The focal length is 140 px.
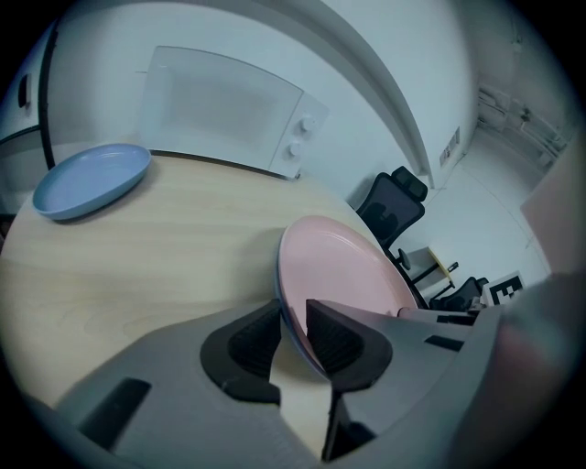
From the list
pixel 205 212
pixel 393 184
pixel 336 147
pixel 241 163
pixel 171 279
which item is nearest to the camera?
pixel 171 279

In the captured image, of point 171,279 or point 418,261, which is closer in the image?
point 171,279

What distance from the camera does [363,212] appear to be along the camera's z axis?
1133 mm

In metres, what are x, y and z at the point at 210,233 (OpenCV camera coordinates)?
(-0.123, 0.001, 0.188)

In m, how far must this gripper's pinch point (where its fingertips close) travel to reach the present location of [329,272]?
0.08

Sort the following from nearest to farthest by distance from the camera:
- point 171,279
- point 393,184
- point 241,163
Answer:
point 171,279 → point 241,163 → point 393,184

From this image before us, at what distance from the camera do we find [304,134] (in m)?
0.34

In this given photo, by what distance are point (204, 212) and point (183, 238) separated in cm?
6.4

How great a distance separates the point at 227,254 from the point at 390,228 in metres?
1.30

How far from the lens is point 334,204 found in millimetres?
498

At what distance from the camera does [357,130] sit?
2.501 ft

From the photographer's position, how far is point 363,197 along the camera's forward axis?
1338mm

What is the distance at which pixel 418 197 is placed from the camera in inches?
36.51

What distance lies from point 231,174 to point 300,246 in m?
0.28

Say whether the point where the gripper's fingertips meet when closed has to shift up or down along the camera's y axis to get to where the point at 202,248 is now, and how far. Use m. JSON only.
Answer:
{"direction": "up", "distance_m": 0.031}

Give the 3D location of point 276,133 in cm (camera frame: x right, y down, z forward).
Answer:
(-4.0, -26.0, 31.6)

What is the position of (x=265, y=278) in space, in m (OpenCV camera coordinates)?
(-0.037, 0.063, 0.181)

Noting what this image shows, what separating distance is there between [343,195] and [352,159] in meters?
0.35

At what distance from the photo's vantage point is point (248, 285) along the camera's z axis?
16.4cm

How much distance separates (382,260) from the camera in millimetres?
230

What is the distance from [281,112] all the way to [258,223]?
286mm

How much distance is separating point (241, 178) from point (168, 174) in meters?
0.17

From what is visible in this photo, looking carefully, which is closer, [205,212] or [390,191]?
[205,212]

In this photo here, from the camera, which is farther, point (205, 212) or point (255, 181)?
point (255, 181)

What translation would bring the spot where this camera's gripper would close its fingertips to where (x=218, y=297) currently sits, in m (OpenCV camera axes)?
(-0.092, 0.021, 0.027)

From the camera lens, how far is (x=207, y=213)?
0.21 metres

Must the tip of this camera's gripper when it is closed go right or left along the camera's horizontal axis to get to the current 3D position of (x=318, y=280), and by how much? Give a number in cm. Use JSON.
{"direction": "right", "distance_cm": 2.3}
